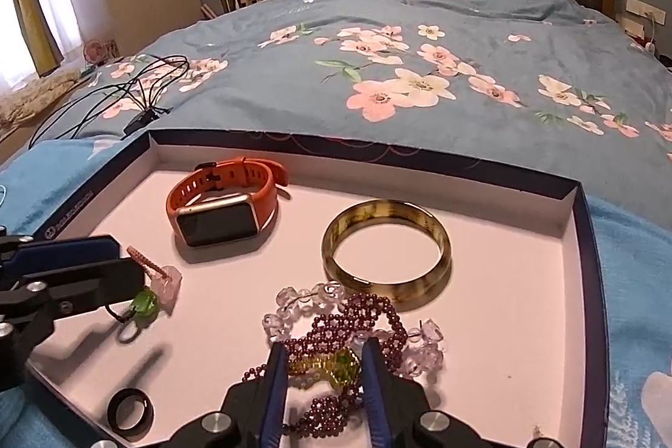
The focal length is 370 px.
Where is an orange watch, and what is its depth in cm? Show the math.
Location: (234, 217)
Opposite edges: (166, 212), (276, 191)
Apparent size = sqrt((276 - 166)^2 + (212 - 191)^2) = 112 px
Physical size: about 6.1 cm
Distance from the camera = focal length * physical size / apparent size = 370 * 6.1 / 112 = 20.2 cm
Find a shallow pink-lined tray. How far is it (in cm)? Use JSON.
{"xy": [514, 377], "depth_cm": 13.0}
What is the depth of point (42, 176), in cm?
30.4
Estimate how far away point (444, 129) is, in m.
0.378
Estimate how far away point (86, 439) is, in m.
0.128
